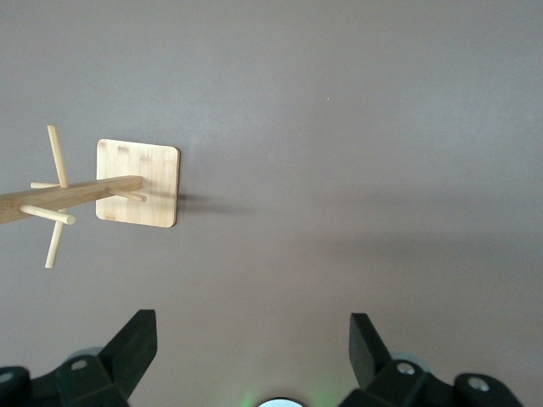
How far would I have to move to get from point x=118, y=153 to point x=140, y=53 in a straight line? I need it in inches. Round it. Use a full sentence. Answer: In the real scene, point x=118, y=153 and point x=140, y=53 are separated by 8 inches, point to point.
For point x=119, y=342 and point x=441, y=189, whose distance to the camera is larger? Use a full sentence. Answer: Of point x=119, y=342 and point x=441, y=189, the one sitting further away is point x=441, y=189.
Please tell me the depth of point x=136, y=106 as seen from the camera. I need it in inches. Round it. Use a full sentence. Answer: Point x=136, y=106 has a depth from the camera of 25 inches.
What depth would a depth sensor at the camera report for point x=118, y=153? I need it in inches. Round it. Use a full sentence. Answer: By my estimate, point x=118, y=153 is 25 inches from the camera.
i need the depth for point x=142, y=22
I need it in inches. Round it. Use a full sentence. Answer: The range from the camera to point x=142, y=22 is 24 inches.
